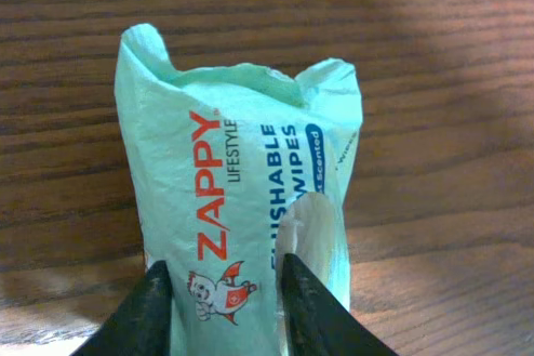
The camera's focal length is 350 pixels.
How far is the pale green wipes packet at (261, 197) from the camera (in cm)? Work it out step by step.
Real size ≈ 5.5 cm
Edge pixels: (136, 188), (342, 203)
Size in the image = √((342 - 136)² + (203 - 188)²) = 207 px
Depth = focal length · real size / size in the image = 350 · 5.5 / 207 = 9.3 cm
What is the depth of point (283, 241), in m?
0.088
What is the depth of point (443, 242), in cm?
14.1
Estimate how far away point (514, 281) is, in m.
0.153
